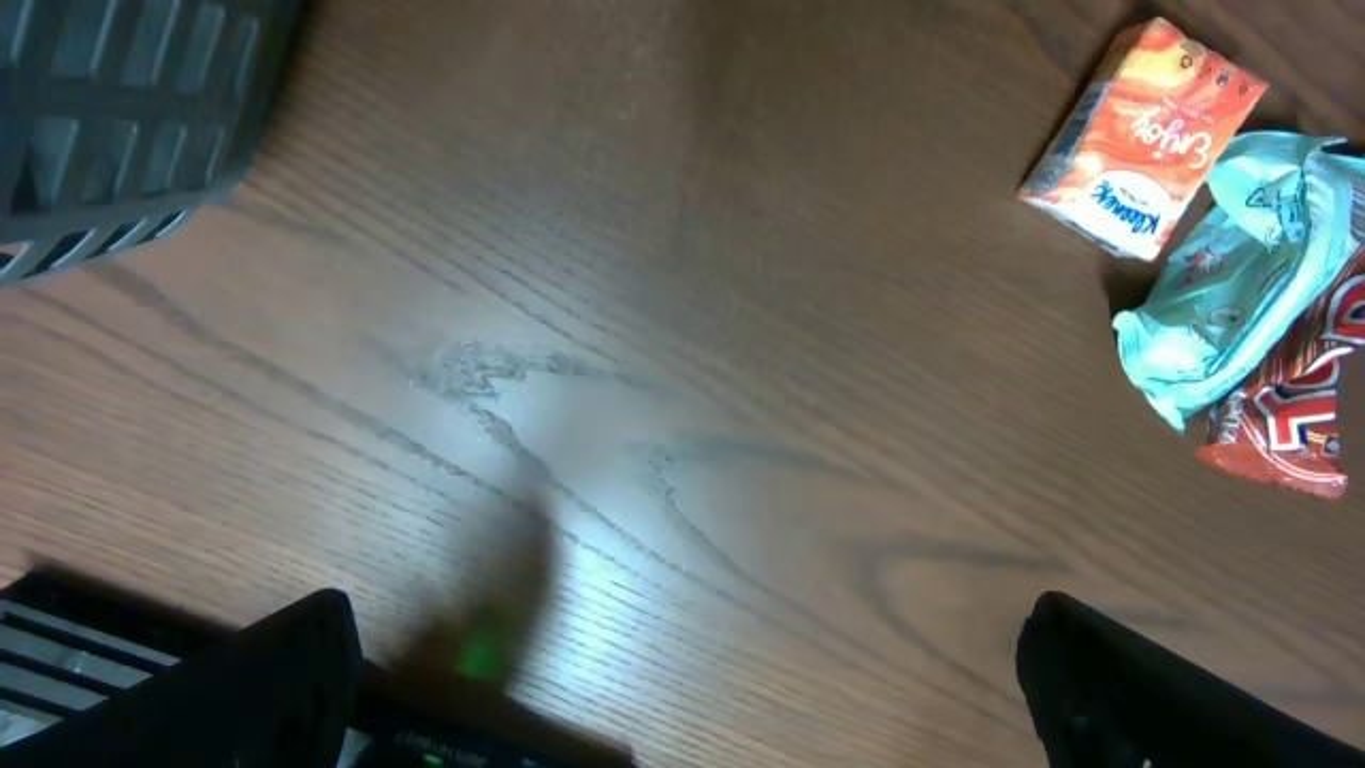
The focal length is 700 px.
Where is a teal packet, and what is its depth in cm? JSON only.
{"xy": [1267, 248], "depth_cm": 26.7}
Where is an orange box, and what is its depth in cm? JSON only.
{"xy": [1167, 99], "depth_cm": 25.2}
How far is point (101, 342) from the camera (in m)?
0.297
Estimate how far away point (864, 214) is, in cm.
29.0
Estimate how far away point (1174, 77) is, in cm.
25.0
